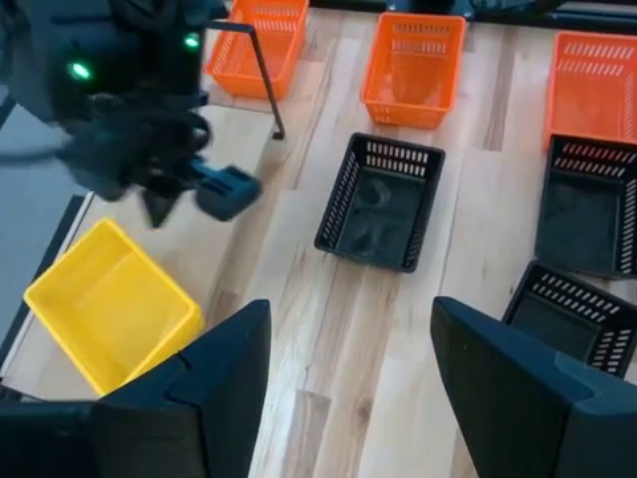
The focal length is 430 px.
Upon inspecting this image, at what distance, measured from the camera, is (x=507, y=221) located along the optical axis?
51.5cm

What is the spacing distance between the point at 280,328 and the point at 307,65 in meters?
0.392

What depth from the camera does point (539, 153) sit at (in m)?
0.544

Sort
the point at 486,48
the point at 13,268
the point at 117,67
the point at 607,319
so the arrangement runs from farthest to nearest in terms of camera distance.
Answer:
the point at 13,268
the point at 486,48
the point at 607,319
the point at 117,67

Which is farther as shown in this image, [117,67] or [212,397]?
[117,67]

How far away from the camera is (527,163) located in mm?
540

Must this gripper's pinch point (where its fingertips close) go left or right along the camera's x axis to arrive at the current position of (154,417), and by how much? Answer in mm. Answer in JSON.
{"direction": "left", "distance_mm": 26}

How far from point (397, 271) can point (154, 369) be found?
0.455m

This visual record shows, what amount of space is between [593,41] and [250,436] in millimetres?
642

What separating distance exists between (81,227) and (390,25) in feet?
1.616

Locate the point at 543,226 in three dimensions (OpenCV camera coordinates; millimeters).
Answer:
(249, -14, 478)

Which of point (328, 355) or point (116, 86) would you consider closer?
point (116, 86)

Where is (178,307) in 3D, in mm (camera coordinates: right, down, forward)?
(-154, 75, 466)

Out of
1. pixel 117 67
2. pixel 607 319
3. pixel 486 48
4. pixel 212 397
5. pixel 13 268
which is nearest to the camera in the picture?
pixel 212 397

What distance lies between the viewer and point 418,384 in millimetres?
457

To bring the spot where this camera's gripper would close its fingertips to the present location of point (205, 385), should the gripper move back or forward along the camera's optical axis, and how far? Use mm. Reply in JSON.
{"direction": "back", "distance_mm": 46}

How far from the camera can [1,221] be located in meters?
1.618

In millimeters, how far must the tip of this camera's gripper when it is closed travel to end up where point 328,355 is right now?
386

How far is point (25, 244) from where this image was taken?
1.566 m

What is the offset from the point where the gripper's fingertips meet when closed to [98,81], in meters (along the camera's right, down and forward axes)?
(-0.141, -0.116, 0.147)

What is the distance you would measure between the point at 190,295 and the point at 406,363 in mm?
251

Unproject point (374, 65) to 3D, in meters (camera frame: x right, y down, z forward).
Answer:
(0.075, -0.230, 0.574)

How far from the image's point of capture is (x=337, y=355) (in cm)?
47.8

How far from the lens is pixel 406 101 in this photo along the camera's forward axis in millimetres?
594

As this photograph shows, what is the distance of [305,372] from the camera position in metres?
0.475

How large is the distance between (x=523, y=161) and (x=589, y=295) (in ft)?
0.620
